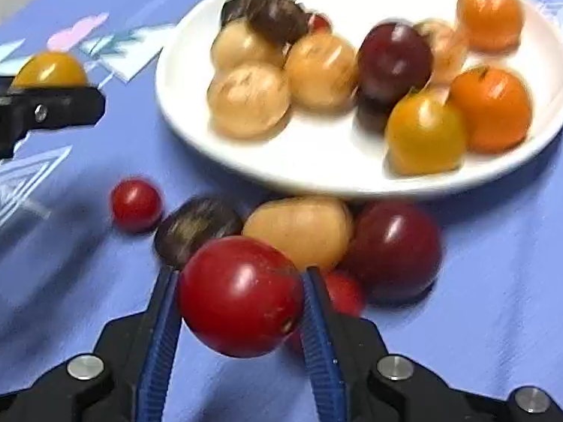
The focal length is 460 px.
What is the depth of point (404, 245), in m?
0.161
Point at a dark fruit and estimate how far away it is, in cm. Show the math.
Position in the image: (195, 223)
Endpoints: (156, 254), (230, 205)
Apparent size = sqrt((230 - 156)^2 + (254 - 205)^2) = 89 px
Actual size: about 4.0 cm
Distance = focal length * actual size / apparent size = 460 * 4.0 / 89 = 20.7 cm
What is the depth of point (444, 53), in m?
0.237
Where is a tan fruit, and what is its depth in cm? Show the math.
Position in the image: (300, 230)
Endpoints: (243, 228), (351, 236)
Apparent size = sqrt((351 - 243)^2 + (236 - 228)^2) = 108 px
Actual size: about 4.3 cm
Distance = focal length * actual size / apparent size = 460 * 4.3 / 108 = 18.3 cm
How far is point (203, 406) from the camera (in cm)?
16.3
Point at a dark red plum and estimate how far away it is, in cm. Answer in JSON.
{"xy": [398, 246], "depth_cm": 16.2}
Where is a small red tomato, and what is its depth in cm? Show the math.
Position in the image: (134, 205)
Endpoints: (136, 176), (136, 234)
Apparent size = 234 - 176 = 58 px
Actual size: about 3.0 cm
Distance = focal length * actual size / apparent size = 460 * 3.0 / 58 = 23.8 cm
